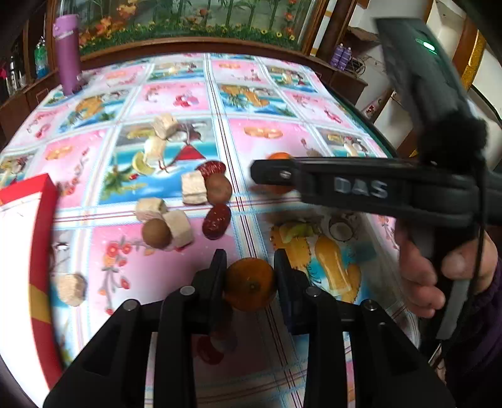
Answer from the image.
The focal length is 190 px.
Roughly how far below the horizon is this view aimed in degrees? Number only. 53
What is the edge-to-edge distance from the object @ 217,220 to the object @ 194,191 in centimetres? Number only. 1.0
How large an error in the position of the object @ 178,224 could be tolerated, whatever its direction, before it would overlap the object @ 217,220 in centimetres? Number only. 1.0
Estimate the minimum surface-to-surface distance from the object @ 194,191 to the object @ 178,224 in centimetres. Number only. 1.7
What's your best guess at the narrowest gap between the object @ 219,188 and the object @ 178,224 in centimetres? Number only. 2.6
